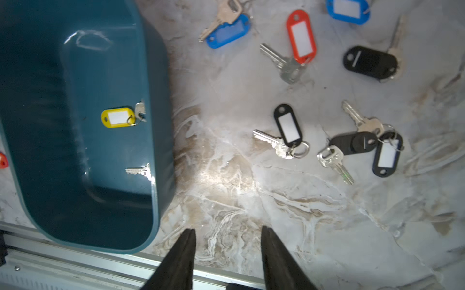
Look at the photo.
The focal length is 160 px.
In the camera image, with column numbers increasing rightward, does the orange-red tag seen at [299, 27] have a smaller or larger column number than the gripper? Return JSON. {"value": "larger"}
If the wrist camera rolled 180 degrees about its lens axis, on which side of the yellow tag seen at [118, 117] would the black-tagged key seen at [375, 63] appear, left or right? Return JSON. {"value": "left"}
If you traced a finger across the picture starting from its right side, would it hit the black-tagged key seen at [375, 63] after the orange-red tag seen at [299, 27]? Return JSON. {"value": "no"}
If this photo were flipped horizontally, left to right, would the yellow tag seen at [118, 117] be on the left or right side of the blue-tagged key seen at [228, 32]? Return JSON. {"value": "right"}
